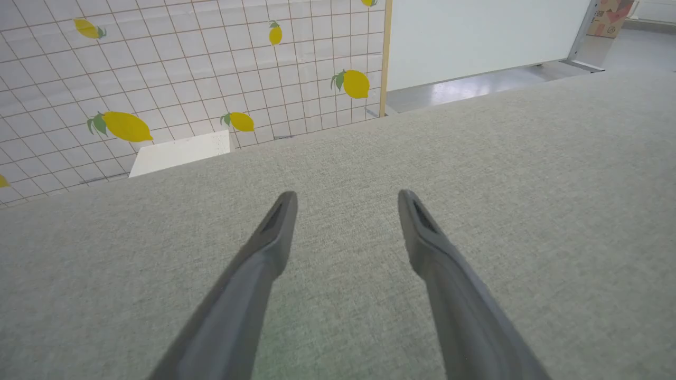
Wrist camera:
(1) quick q: the lemon-patterned tiled wall at pixel (x=158, y=79) under 230 mm from the cam? (Y/N)
Solution: N
(2) quick q: point (x=531, y=211) under 100 mm from the cam? (Y/N)
Solution: N
(3) quick q: point (x=334, y=158) under 300 mm from the cam? (Y/N)
Solution: Y
(4) quick q: point (x=192, y=34) under 750 mm from the cam? (Y/N)
Solution: Y
(5) quick q: point (x=442, y=314) under 42 mm from the cam? (Y/N)
Solution: N
(6) quick q: point (x=59, y=262) under 300 mm from the cam? (Y/N)
Solution: Y
(7) How far back from the lens is point (x=515, y=256), in mm? No need to be exact. Reply in plain English.
Solution: Roughly 126 mm.
(8) How far away from the viewer does point (x=517, y=140) sit, in mm? No need to be exact. Reply in plain English.
Solution: Depth: 211 mm.
